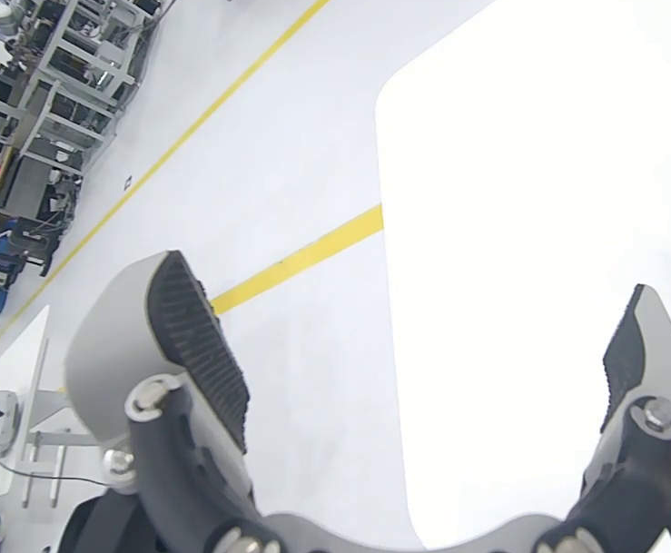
* **farther from viewpoint pixel (144, 230) vs pixel (70, 182):** pixel (70, 182)
* **pixel (153, 505) depth (m):** 0.07
* **pixel (132, 235)/pixel (520, 323) closer to camera:** pixel (520, 323)
